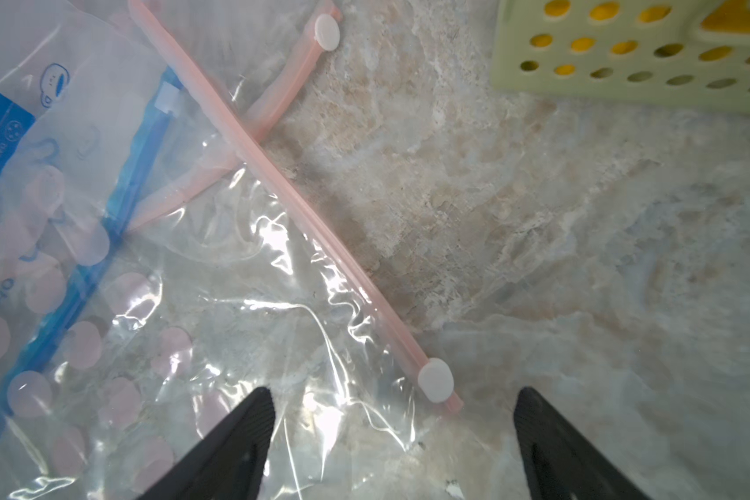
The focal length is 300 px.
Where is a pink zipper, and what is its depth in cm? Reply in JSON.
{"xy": [313, 231], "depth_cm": 14.4}
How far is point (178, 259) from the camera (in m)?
0.168
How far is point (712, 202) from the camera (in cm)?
13.8
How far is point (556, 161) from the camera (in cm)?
14.8
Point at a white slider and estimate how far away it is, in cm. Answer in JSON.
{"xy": [436, 379], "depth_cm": 14.0}
